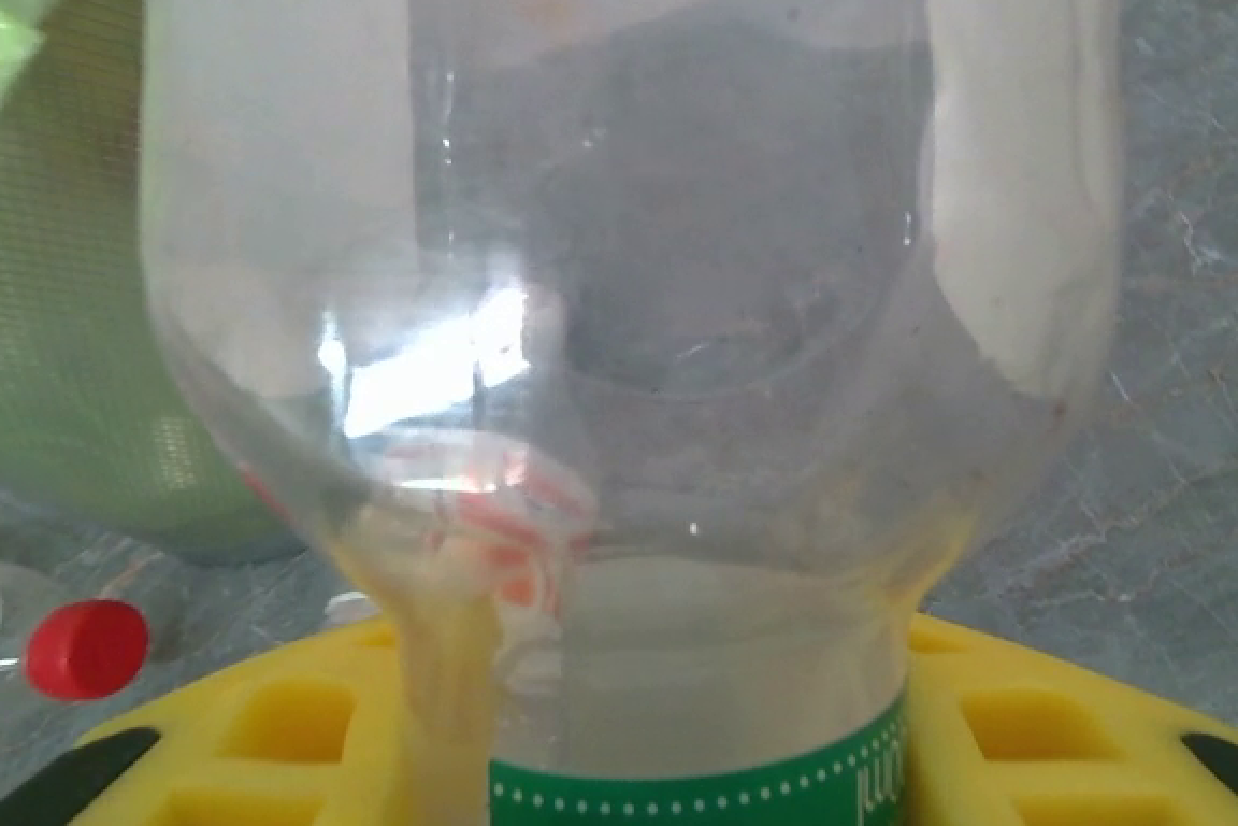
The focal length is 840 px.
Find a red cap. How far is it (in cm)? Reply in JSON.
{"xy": [87, 648], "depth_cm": 27.0}
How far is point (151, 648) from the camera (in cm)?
31.2
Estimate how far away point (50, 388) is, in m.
0.225
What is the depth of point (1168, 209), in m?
0.280
